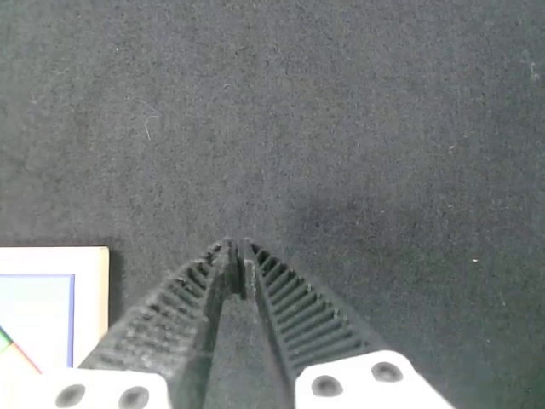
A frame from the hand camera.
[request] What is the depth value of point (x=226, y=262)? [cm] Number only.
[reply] 12.1
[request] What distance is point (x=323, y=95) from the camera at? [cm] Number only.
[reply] 16.3
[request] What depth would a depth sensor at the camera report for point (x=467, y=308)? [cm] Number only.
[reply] 15.4
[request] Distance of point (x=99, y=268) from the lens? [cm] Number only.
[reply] 15.3
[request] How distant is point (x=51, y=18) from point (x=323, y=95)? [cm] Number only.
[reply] 12.5
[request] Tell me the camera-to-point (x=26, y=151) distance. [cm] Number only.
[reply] 16.5
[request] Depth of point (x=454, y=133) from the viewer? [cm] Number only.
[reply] 16.0
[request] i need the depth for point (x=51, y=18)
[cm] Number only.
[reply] 17.1
